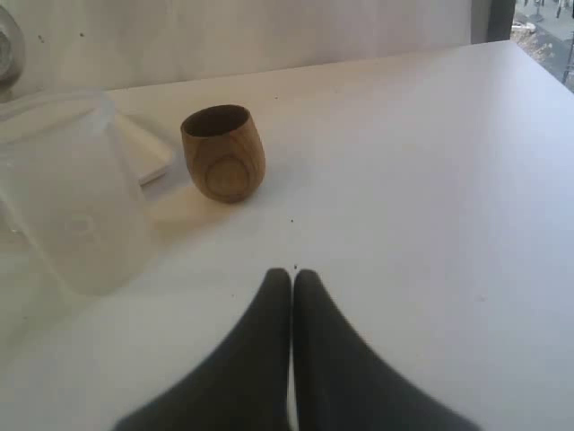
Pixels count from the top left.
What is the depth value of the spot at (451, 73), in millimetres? Approximately 659 mm.
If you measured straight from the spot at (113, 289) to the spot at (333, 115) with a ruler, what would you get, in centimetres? Approximately 36.3 cm.
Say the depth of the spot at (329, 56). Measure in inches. Approximately 30.2 in.
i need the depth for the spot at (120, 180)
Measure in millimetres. Approximately 348 mm.
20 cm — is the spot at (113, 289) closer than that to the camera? No.
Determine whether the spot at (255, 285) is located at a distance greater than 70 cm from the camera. No.
